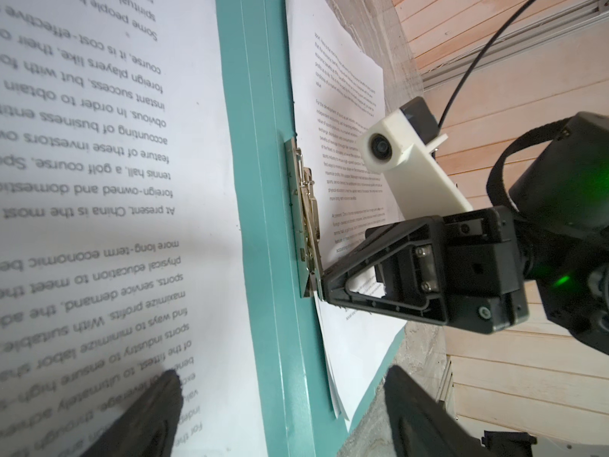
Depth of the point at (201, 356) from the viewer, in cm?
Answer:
Roughly 10.1 cm.
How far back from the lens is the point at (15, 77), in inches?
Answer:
Roughly 2.5 in.
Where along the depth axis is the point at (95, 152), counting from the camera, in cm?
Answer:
Roughly 7.7 cm.
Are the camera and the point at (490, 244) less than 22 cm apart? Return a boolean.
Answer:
True
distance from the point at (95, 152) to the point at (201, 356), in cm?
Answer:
Roughly 8.0 cm.
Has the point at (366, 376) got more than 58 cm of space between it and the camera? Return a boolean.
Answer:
False
